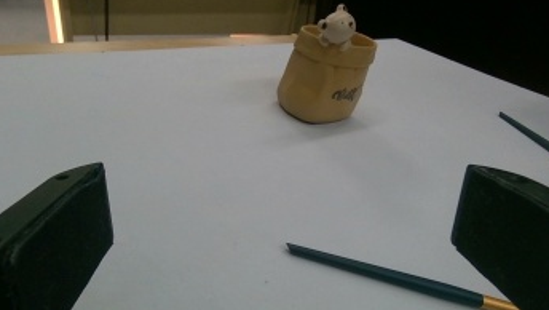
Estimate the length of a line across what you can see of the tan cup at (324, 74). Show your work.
Real span ≈ 7.3 cm
Endpoints: (308, 122), (335, 45)
Apparent span = √((335 − 308)² + (122 − 45)²) = 82 px
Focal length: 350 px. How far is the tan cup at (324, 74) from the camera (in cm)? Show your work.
Depth = focal length × real span / apparent span = 350 × 7.3 / 82 = 31.2 cm
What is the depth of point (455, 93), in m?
0.488
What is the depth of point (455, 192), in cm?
28.2
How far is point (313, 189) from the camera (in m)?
0.255
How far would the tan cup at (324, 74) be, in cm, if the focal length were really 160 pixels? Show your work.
Depth = focal length × real span / apparent span = 160 × 7.3 / 82 = 14.2 cm
